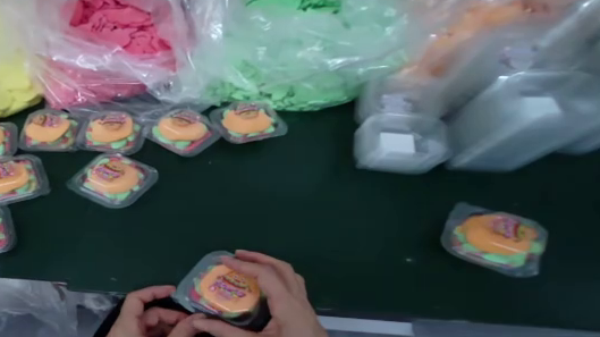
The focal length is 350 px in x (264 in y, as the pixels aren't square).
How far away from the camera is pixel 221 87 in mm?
525

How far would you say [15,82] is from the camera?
42.5 centimetres

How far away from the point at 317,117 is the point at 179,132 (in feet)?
0.733

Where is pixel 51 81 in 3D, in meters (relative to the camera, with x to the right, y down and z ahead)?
(-0.330, -0.172, 0.433)

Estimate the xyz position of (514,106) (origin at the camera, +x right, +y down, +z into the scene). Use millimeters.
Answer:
(192, -75, 486)

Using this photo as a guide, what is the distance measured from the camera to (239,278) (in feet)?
1.074

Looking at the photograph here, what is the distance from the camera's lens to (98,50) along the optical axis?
38.3cm

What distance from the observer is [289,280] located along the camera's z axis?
1.080 ft

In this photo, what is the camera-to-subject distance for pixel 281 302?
0.298m

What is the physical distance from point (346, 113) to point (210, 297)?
1.362ft

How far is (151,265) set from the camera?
1.153 feet

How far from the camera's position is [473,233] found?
463mm

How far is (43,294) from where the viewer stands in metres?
0.575

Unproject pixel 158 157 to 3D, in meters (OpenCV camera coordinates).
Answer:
(-0.178, -0.025, 0.453)
